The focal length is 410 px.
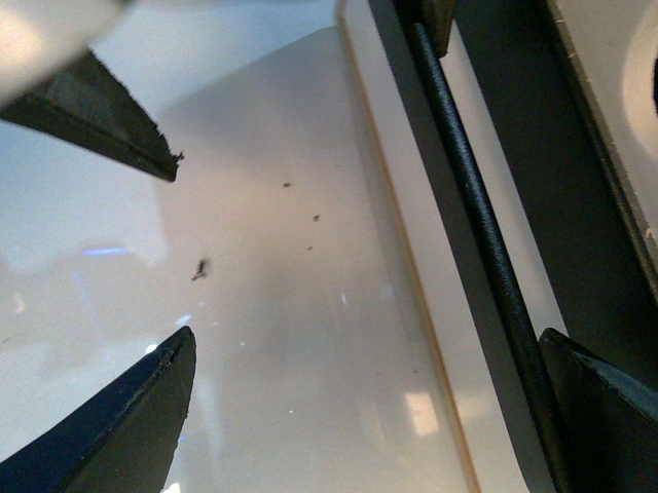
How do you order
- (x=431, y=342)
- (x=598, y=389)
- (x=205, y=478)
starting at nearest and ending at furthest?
(x=598, y=389) → (x=205, y=478) → (x=431, y=342)

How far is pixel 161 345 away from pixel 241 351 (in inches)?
5.99

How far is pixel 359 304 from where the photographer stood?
0.830 feet

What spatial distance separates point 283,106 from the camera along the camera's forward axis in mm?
266

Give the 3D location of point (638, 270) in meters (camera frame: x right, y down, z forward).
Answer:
(0.076, 0.005, 0.099)

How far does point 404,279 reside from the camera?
0.26 m

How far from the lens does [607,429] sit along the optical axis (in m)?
0.08

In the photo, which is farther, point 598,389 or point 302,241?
point 302,241

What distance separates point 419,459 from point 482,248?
20.3 cm

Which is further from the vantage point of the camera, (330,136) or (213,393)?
(330,136)

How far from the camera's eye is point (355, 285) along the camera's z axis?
254mm

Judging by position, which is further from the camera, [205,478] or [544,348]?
[205,478]

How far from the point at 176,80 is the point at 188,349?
218 mm

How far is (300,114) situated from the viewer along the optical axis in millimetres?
267

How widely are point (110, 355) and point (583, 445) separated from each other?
0.22 metres

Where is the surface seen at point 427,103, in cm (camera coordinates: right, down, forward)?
(2.2, -3.3, 9.2)

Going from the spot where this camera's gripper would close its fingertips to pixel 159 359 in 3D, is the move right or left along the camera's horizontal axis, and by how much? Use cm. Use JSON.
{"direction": "left", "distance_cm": 4.4}

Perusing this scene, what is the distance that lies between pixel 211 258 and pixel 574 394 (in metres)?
0.20

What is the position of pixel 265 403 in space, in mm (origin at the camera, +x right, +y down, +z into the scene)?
(-37, 88, 235)

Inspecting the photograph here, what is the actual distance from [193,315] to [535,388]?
7.71 inches

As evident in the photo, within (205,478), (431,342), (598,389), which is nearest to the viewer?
(598,389)

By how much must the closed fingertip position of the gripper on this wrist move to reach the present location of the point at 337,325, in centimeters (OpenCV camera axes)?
(-0.3, 2.2, 14.9)

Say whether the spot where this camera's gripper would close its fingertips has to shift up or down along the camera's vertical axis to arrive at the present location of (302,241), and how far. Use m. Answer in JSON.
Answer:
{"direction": "up", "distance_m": 0.028}

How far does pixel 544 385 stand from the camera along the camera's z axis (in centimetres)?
8.2

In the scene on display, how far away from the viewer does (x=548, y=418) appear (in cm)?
8.1

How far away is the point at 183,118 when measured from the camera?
0.836 ft

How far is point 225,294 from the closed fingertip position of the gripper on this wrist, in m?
0.16
